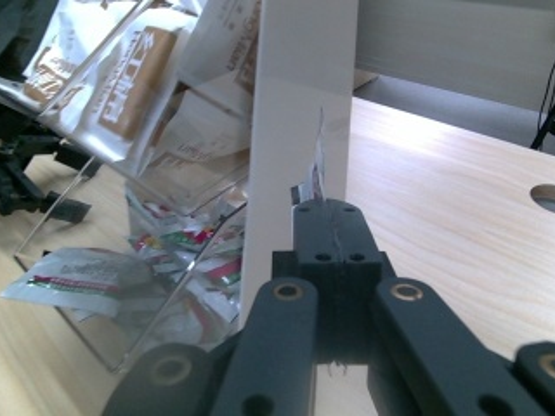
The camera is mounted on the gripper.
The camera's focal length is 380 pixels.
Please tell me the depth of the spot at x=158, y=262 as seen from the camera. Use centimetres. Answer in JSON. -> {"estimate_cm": 25.5}
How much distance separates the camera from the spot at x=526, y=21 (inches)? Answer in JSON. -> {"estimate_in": 55.3}
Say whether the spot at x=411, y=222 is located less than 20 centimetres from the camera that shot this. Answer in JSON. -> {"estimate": false}
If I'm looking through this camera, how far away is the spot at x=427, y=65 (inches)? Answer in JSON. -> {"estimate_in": 70.2}
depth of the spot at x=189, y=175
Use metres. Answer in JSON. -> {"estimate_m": 0.177}
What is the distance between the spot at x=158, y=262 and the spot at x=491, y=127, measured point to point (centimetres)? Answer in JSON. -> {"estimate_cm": 170.0}
